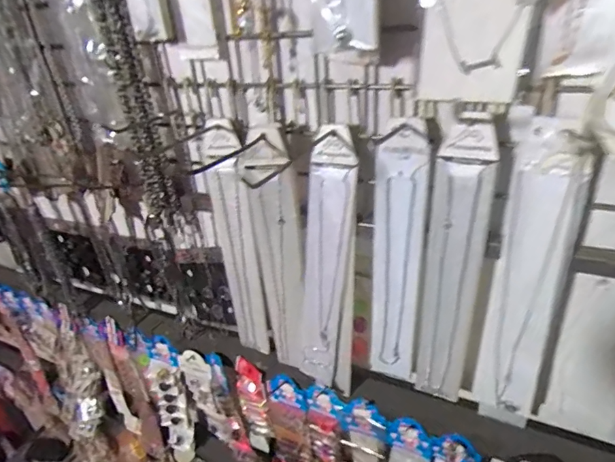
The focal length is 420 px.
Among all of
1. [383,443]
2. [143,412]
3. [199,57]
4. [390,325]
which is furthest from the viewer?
[143,412]

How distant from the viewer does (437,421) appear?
17.96 inches

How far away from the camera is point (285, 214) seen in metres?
0.38

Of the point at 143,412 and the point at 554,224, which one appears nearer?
the point at 554,224

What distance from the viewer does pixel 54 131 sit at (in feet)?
1.55

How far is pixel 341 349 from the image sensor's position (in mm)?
431

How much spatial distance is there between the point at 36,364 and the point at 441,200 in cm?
88.1

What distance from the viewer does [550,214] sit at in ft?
0.96

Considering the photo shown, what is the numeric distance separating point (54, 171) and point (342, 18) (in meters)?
0.43

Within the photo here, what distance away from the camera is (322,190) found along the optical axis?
1.199ft

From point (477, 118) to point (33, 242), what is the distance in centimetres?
69.6

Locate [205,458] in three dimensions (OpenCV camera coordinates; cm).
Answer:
(-17.3, 38.6, 70.6)

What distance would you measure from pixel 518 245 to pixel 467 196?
5.2cm

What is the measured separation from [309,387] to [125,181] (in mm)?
305

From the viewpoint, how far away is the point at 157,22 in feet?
1.13

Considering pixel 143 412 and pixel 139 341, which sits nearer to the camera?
pixel 139 341

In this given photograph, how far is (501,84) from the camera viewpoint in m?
0.27

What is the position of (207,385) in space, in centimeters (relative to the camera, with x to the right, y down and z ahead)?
(-13.5, 20.8, 56.0)

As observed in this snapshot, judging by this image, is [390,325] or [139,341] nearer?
[390,325]

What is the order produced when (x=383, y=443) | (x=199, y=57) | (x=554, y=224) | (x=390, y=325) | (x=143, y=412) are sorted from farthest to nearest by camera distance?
(x=143, y=412), (x=383, y=443), (x=390, y=325), (x=199, y=57), (x=554, y=224)

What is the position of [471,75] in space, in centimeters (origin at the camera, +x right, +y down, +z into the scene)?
(10.6, -10.1, 27.4)

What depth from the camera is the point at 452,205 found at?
0.32 metres

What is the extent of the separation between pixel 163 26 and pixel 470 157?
0.27 meters
